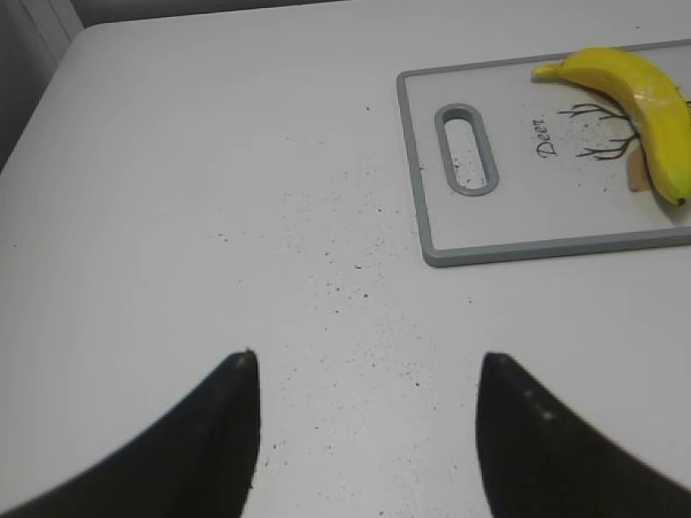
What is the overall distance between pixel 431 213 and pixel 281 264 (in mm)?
120

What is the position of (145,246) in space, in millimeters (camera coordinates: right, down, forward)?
(-155, -10, 442)

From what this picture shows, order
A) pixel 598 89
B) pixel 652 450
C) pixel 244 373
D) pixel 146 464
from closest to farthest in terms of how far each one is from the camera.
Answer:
pixel 146 464 → pixel 244 373 → pixel 652 450 → pixel 598 89

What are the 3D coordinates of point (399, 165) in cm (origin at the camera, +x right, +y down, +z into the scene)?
(4.5, -7.8, 46.6)

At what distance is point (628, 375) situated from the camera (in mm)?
338

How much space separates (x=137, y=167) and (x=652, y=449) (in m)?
0.44

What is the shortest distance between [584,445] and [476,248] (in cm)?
32.4

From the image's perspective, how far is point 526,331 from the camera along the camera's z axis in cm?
36.3

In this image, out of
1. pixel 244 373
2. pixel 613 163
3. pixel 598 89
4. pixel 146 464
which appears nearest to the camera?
pixel 146 464

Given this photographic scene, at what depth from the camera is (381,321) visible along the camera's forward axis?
1.242 feet

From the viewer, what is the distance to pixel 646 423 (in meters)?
0.32

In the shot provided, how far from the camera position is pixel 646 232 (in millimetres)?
392

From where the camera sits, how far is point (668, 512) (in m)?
0.07

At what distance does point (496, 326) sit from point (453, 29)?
13.85 inches

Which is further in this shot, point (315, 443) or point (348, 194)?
point (348, 194)

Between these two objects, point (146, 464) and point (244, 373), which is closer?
point (146, 464)

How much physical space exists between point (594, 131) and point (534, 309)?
180 mm

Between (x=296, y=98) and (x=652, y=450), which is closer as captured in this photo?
(x=652, y=450)

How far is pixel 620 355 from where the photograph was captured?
13.64 inches

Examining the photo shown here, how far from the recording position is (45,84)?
692 mm

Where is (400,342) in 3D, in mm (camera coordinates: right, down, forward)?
(36, 55, 368)

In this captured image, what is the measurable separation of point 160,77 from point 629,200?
0.45 metres

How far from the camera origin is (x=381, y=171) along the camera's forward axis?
465 mm
